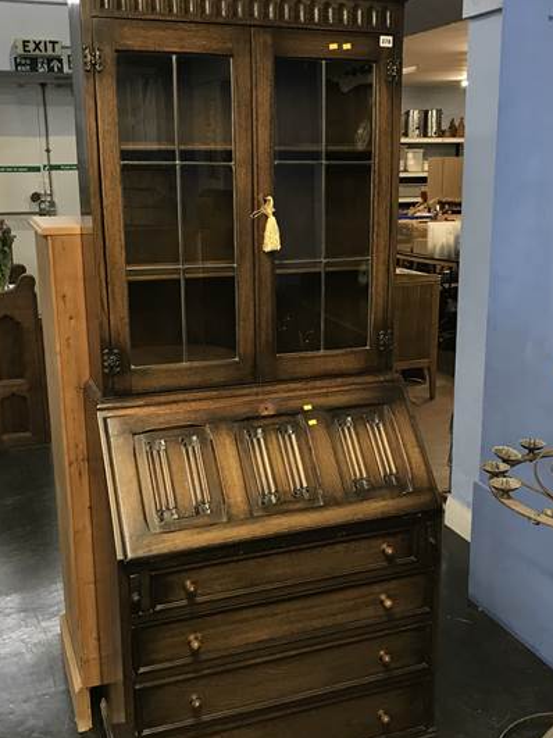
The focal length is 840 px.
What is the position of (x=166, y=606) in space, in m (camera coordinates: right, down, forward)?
(-0.26, 0.57, 2.01)

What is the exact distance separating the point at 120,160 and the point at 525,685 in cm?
204

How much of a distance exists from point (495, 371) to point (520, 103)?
2.97 feet

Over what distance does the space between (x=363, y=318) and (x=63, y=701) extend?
5.08 ft

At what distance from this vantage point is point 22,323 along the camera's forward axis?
192 inches

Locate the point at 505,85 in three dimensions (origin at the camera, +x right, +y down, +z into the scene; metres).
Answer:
(0.77, -0.95, 2.82)

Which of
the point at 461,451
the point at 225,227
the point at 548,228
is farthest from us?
the point at 461,451

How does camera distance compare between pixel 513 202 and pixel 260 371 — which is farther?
pixel 513 202

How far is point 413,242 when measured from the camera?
24.3ft

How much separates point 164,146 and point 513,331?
140 centimetres

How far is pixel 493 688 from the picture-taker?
105 inches

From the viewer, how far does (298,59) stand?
2.13 metres

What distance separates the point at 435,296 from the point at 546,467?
10.1ft

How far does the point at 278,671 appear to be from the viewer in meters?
2.15

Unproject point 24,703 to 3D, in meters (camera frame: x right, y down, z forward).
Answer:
(-0.80, 1.06, 2.65)

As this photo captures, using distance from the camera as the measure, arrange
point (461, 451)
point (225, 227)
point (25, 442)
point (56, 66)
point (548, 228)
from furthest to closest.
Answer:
point (56, 66) → point (25, 442) → point (461, 451) → point (548, 228) → point (225, 227)

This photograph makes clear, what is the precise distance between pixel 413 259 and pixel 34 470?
3.62m

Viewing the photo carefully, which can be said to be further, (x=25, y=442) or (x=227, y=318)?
(x=25, y=442)

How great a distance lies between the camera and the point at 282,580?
2.11 metres

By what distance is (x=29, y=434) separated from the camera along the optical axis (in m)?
5.04

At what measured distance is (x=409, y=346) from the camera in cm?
578

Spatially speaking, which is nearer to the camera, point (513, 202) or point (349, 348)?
point (349, 348)

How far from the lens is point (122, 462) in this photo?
6.68 ft
